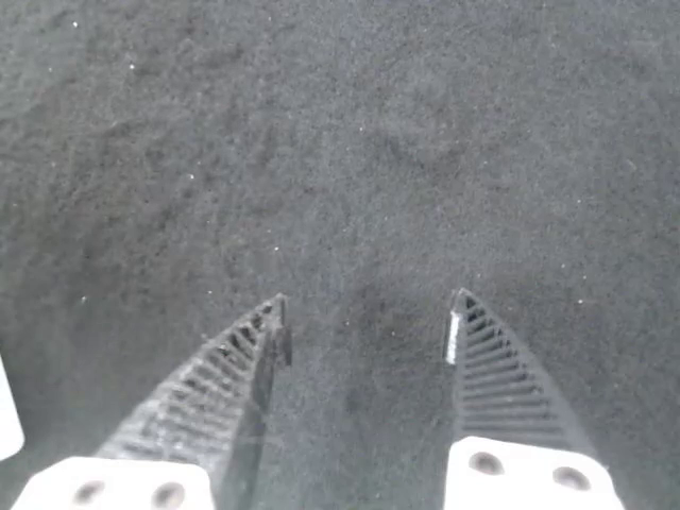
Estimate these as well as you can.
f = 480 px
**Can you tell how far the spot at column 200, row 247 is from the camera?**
15.8 centimetres

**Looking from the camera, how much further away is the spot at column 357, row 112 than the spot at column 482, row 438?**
7.8 centimetres

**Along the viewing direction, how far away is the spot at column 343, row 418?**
14.6 centimetres

